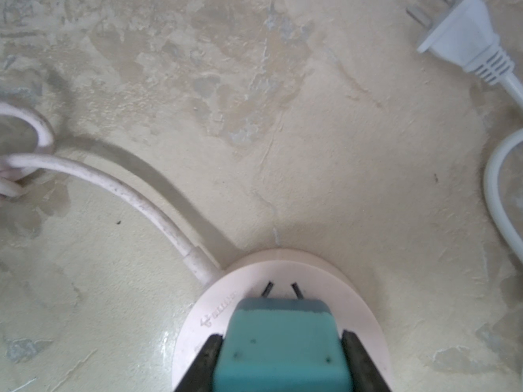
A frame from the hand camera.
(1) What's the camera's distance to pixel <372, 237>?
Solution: About 142 millimeters.
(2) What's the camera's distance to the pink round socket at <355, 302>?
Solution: About 116 millimeters.
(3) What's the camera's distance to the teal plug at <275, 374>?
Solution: About 71 millimeters.
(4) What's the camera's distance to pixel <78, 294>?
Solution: About 160 millimeters.
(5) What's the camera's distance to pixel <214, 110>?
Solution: About 154 millimeters.
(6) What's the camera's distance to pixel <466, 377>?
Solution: About 135 millimeters.
